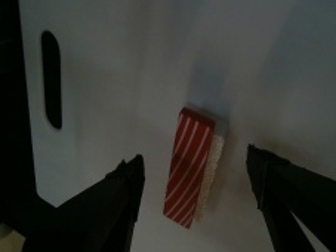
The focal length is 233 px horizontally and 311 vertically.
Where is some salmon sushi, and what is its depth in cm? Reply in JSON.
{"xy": [194, 165], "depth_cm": 18.9}
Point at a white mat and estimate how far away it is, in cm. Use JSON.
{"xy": [289, 49], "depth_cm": 16.7}
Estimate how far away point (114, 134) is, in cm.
24.6
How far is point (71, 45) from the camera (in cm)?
22.7
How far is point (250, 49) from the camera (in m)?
0.176
